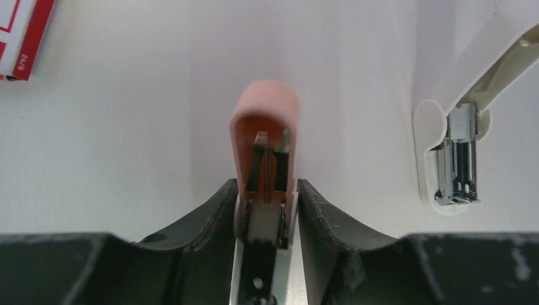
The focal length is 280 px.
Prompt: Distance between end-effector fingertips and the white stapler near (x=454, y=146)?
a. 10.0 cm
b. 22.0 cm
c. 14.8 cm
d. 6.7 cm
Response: a.

